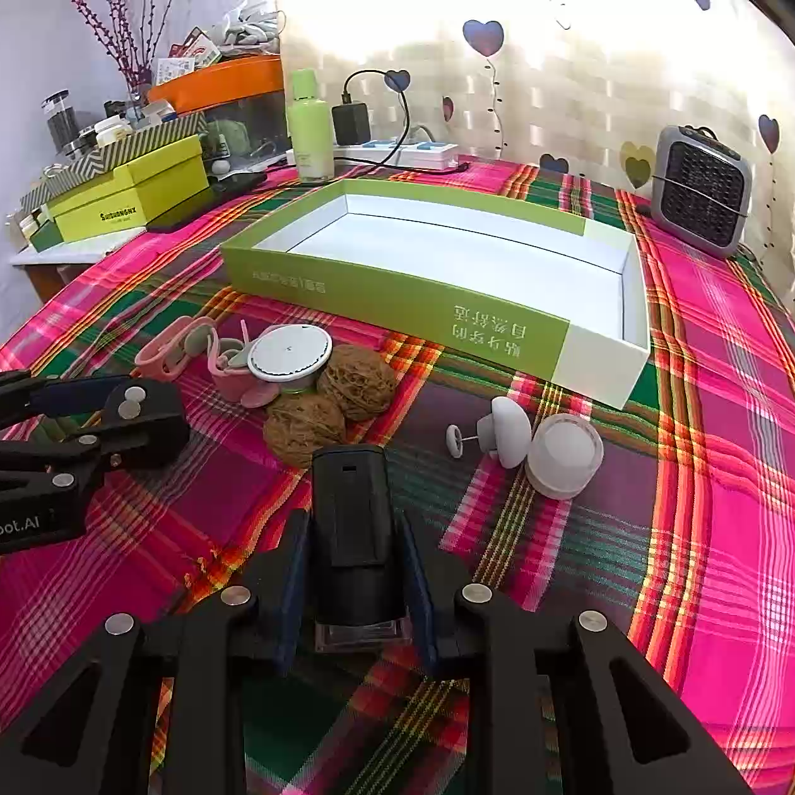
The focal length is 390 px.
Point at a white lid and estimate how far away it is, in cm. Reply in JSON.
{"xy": [291, 351], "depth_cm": 14.7}
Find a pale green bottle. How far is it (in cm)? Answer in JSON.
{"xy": [309, 115], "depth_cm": 34.3}
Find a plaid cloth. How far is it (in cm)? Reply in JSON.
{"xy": [369, 733], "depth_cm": 8.5}
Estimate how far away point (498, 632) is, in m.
0.064
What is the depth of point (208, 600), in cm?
7.4
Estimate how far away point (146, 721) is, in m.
0.051
